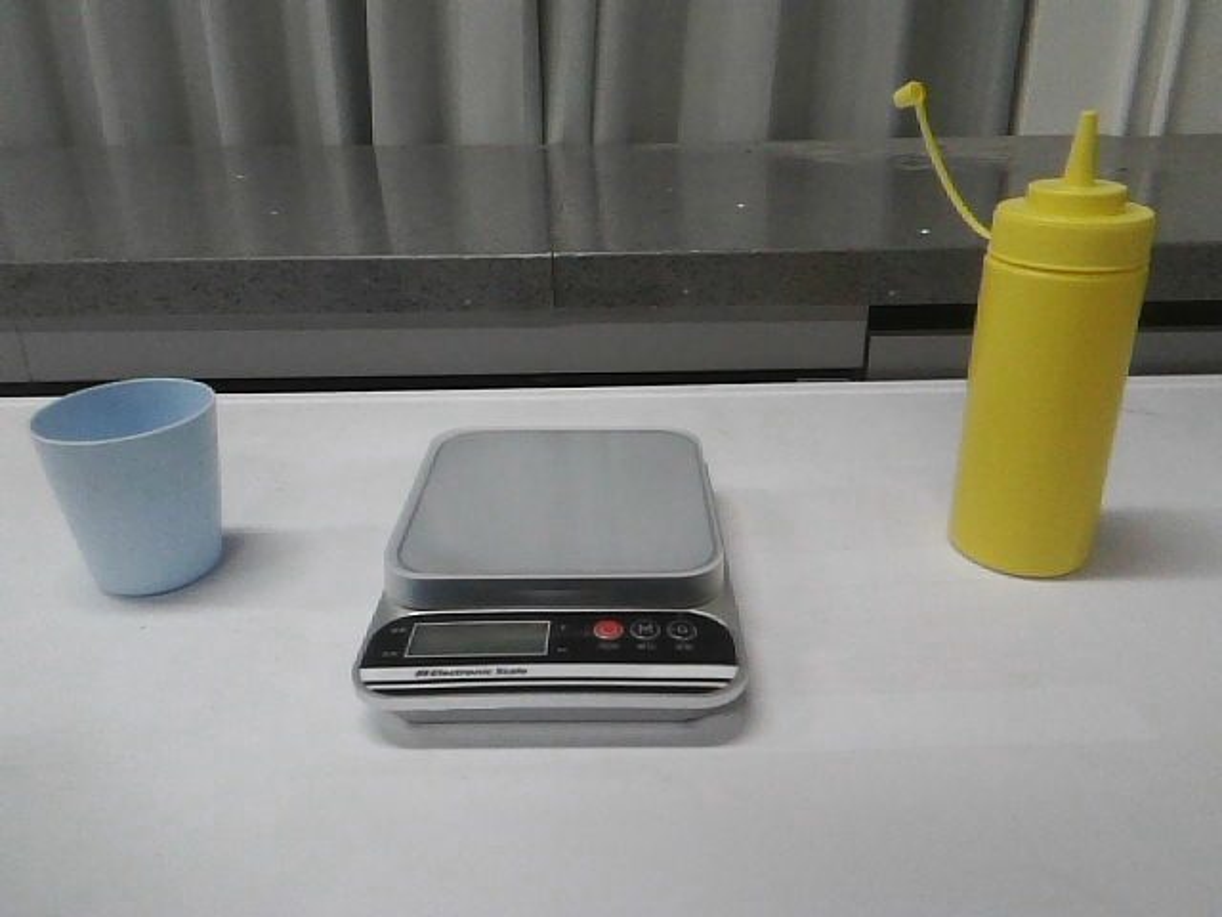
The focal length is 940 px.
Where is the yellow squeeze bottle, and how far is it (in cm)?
(1054, 325), 38.9 cm
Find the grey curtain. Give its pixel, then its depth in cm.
(77, 75), 125.7 cm
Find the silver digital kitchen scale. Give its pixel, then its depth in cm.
(552, 591), 38.6 cm
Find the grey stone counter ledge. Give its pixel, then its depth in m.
(713, 224), 1.291 m
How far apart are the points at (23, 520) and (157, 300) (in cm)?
19.5
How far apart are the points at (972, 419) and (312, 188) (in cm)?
112.1
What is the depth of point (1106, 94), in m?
1.175
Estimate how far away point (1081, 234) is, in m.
0.375
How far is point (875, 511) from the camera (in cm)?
49.3
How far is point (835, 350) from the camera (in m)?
0.667
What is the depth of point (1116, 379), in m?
0.397
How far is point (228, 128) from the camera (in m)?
1.244
